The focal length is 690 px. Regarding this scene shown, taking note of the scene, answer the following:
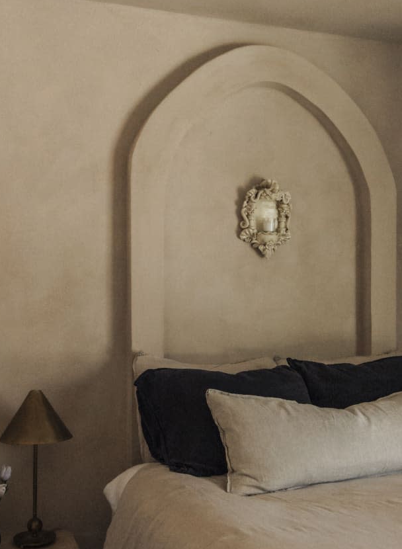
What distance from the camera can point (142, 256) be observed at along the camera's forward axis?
2937 millimetres

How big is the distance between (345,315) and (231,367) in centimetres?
74

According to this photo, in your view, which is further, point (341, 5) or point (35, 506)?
point (341, 5)

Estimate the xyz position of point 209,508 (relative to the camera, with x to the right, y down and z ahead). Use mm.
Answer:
(27, 701, 2050)

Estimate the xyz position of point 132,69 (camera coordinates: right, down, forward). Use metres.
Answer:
(-0.30, -0.89, 3.04)

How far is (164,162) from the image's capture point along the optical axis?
3003mm

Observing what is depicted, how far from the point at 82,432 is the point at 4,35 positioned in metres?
1.67

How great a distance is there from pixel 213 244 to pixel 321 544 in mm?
1641

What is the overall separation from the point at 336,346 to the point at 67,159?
1525 mm

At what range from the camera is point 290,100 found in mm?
3321

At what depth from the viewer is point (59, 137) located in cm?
291

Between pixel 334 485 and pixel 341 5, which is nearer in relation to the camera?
pixel 334 485

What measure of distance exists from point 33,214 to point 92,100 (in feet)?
1.82

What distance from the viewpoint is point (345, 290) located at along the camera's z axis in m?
3.37

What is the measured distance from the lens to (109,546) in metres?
2.35

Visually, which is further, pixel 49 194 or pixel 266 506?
pixel 49 194

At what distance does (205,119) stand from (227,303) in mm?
841

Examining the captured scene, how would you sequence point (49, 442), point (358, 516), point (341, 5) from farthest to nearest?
point (341, 5)
point (49, 442)
point (358, 516)

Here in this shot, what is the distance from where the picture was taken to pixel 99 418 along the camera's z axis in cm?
291

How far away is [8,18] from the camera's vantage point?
2.86m

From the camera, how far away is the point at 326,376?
9.16ft

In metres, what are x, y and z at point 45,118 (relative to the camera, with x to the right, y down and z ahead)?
(-0.65, -0.65, 2.89)

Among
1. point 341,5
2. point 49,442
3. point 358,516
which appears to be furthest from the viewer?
point 341,5
